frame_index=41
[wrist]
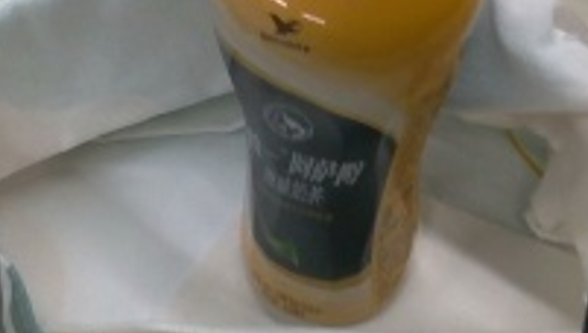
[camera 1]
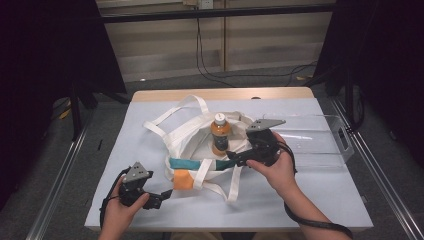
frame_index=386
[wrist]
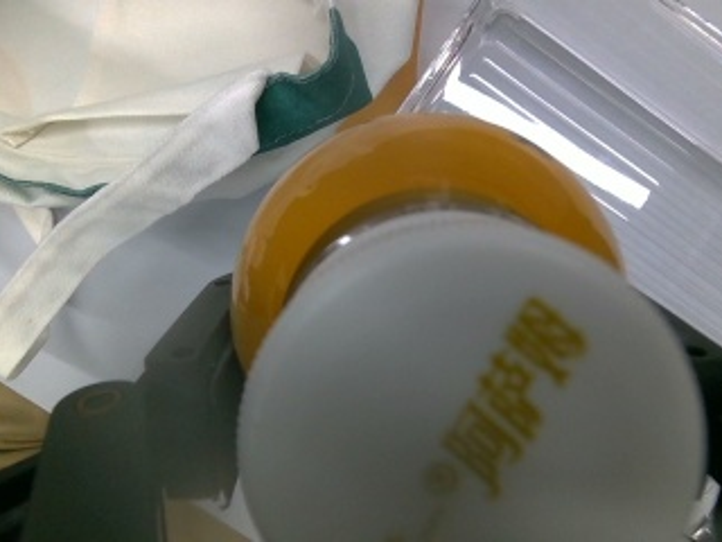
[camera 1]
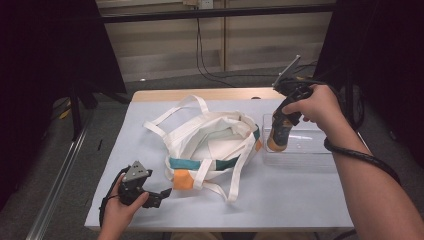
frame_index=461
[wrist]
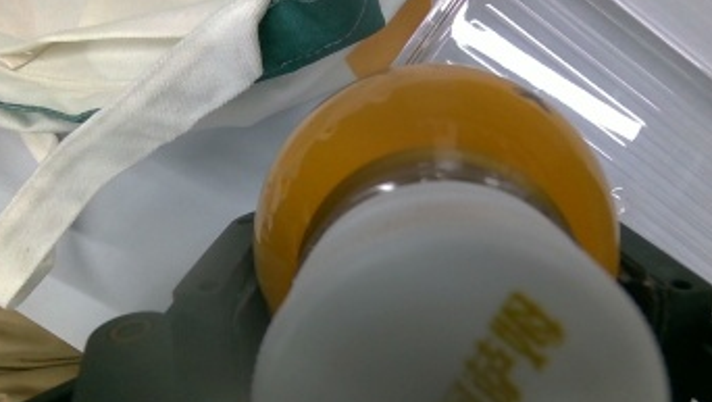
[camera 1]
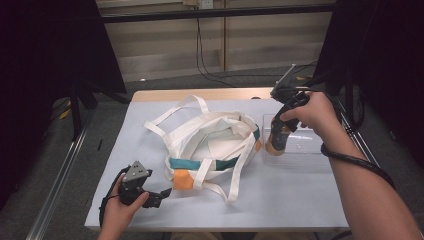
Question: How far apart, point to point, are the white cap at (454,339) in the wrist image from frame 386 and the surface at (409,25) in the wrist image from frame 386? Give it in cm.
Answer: 16.4 centimeters

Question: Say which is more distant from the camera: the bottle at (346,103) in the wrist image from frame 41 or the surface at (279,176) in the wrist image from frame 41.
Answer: The surface at (279,176) in the wrist image from frame 41 sits farther back.

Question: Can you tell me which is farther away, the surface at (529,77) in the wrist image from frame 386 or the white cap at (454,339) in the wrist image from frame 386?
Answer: the surface at (529,77) in the wrist image from frame 386

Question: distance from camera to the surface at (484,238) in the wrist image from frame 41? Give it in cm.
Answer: About 24.2 centimeters from the camera.

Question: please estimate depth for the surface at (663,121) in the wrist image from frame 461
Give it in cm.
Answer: 22.4 centimeters from the camera.

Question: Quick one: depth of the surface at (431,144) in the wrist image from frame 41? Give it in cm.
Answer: It's about 26.2 centimeters away.

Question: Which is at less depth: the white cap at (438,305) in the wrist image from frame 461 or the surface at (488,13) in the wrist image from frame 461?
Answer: The closer one is the white cap at (438,305) in the wrist image from frame 461.

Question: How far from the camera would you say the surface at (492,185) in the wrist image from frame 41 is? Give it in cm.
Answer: I'd say 25.2 centimeters.

